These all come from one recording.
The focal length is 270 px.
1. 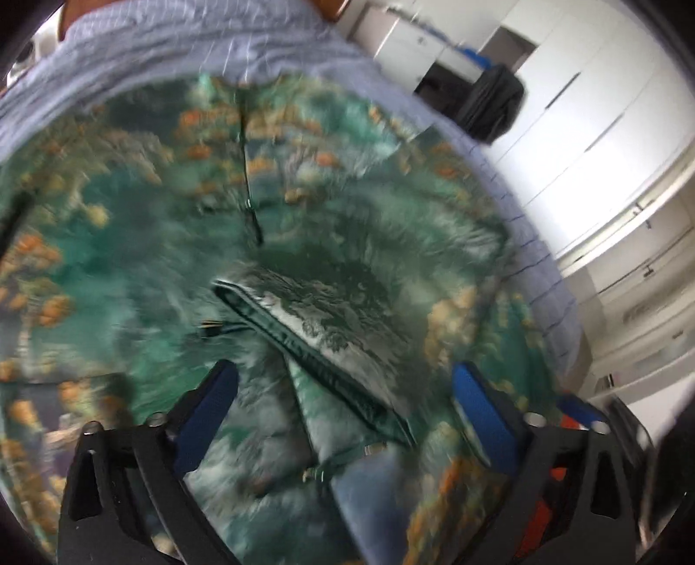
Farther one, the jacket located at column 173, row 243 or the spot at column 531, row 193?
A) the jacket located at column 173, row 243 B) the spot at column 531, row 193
B
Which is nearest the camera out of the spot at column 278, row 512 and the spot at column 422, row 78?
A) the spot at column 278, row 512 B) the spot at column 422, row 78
A
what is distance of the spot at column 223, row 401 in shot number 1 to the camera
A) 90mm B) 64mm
A
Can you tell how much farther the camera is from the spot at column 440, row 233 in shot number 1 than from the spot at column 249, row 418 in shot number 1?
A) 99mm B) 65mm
A
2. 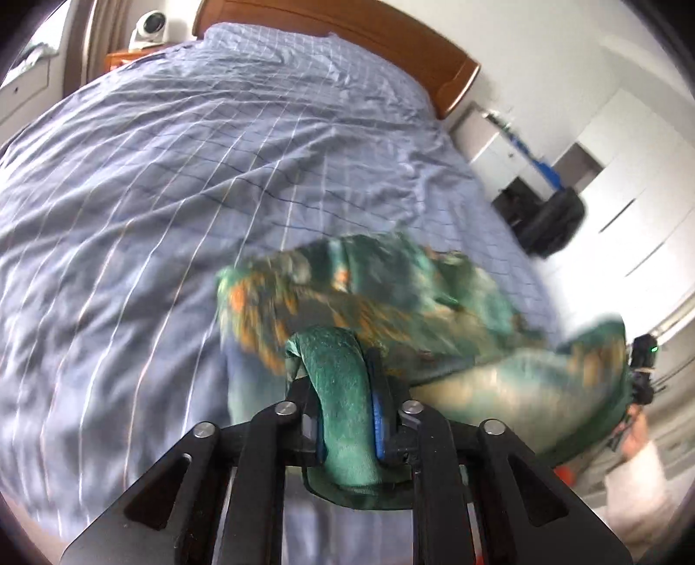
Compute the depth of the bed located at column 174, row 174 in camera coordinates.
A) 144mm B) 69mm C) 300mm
C
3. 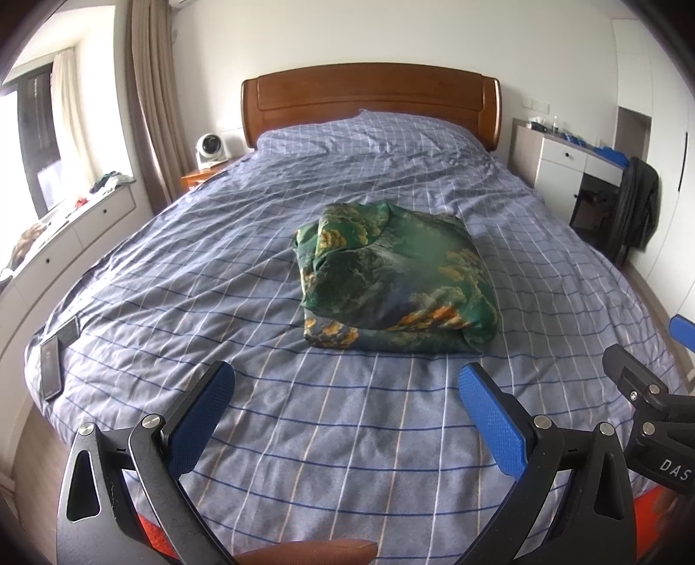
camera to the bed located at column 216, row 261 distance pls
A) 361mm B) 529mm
B
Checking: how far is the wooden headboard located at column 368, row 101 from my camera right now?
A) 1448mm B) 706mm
A
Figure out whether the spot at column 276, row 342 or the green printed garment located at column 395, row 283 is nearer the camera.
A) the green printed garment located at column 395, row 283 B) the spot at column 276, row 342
A
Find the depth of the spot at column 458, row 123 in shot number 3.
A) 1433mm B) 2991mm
A
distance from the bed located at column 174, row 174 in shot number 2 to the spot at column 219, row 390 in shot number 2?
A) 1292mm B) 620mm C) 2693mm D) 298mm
D
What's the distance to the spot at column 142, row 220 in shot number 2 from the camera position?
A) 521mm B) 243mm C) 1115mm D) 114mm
B
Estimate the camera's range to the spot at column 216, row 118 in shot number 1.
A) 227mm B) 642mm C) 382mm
A
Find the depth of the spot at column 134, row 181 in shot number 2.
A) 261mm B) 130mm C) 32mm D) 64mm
A
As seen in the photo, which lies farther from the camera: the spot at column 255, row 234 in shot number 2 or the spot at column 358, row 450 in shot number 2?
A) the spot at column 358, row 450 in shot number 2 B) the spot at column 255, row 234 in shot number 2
B
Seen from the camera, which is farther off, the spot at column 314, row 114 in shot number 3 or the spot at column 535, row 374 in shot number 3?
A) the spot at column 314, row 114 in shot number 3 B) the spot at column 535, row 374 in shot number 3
A
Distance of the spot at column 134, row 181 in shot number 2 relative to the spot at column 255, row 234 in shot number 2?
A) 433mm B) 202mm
B
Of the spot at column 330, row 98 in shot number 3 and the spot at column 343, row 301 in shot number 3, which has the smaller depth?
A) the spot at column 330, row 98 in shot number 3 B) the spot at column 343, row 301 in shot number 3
B
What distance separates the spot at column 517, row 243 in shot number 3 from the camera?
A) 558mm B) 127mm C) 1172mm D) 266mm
A
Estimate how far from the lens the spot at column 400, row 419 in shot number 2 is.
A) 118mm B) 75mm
B
